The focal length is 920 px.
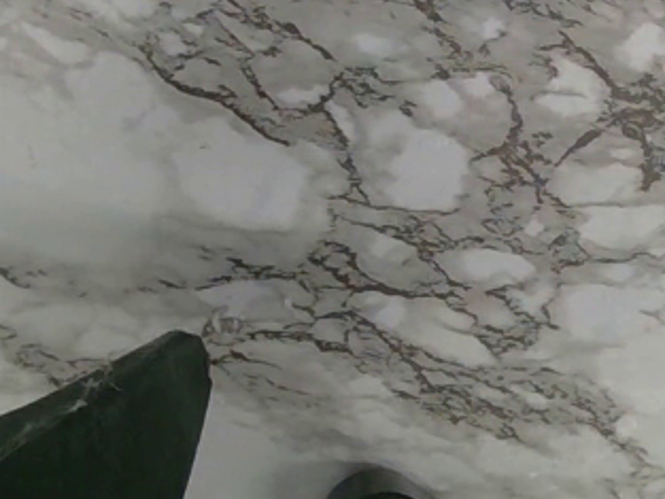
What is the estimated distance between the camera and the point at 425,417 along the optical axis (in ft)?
0.807

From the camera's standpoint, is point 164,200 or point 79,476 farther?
point 164,200

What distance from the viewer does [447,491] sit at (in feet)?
0.822

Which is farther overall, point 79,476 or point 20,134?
point 20,134

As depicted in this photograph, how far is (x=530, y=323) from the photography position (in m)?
0.245

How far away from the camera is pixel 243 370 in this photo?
0.776ft

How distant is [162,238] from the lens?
22.8 cm

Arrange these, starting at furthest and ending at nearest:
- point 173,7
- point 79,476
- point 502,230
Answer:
point 502,230
point 173,7
point 79,476

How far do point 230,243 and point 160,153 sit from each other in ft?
0.086

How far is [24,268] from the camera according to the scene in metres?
0.225

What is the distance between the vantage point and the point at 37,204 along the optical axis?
0.223m

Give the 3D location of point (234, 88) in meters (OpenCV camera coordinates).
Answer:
(-0.022, -0.038, 0.224)

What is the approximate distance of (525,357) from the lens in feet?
0.811

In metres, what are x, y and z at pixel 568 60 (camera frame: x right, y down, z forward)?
(0.062, -0.050, 0.234)

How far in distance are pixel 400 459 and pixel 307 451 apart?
0.082 ft

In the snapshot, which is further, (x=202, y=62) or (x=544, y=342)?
(x=544, y=342)

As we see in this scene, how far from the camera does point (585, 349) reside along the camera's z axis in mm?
249

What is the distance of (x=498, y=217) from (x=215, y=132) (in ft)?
0.242

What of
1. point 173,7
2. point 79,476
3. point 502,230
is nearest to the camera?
point 79,476

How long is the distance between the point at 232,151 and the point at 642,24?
112 mm

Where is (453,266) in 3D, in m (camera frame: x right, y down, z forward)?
(0.032, 0.004, 0.240)

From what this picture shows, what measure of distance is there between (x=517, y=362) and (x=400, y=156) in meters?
0.065

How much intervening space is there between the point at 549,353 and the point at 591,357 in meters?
0.013
